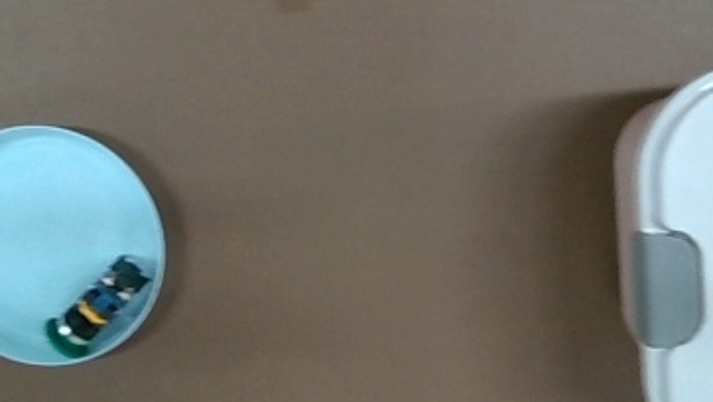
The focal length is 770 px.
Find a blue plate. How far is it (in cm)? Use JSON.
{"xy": [32, 211], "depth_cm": 58.6}
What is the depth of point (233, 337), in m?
0.595
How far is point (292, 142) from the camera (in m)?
0.574
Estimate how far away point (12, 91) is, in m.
0.577
